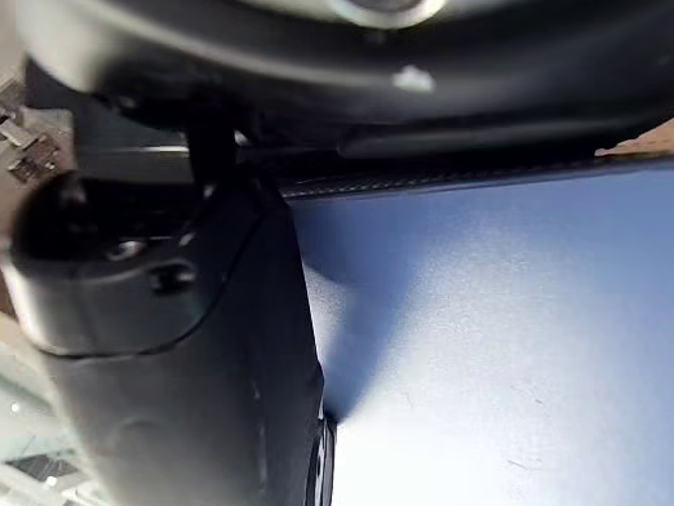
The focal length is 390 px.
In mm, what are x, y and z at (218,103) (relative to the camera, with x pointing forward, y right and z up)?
(45, -13, 17)

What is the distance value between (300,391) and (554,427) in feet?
0.148

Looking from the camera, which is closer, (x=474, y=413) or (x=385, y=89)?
(x=385, y=89)

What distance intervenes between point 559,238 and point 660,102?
0.018 meters

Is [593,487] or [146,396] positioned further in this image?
[593,487]

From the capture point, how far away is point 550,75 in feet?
0.134

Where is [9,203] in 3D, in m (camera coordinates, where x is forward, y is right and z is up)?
(0.343, -0.275, 0.041)

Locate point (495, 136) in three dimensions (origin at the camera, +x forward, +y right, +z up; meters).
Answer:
(0.049, 0.020, 0.015)

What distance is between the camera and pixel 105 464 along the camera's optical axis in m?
0.050

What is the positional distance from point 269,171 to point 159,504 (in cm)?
5.3

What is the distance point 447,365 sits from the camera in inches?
2.81

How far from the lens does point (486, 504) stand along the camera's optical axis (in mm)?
86

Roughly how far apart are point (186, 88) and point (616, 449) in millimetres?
84

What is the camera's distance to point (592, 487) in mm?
69

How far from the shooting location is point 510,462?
2.96 inches

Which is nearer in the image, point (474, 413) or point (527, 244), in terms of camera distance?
point (527, 244)

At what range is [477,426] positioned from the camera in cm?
7.4

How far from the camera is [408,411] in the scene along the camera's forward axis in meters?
0.083

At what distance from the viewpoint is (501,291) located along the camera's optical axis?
5.7cm

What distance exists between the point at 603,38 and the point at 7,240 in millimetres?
73
